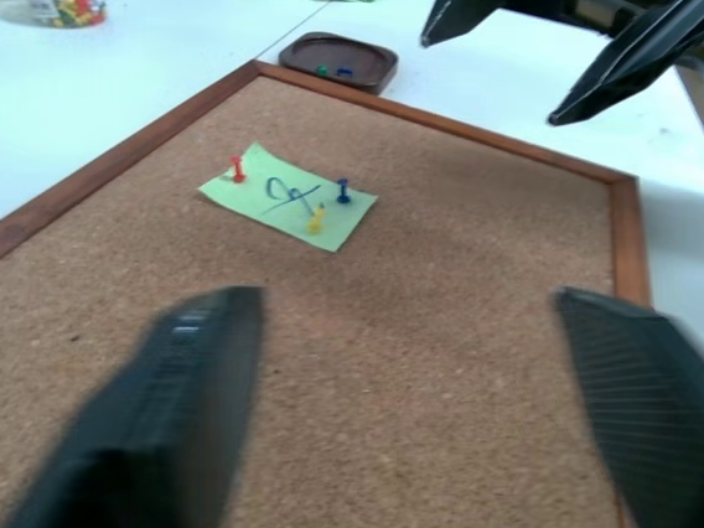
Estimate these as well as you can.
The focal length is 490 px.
Between the point at (502,275) and the tray at (338,62), the one more in the foreground is the point at (502,275).
The camera sees the point at (496,216) at a depth of 0.276m.
The depth of the point at (538,176) is 0.315m.
Measured from the camera, the point at (471,306) is 0.223m away.
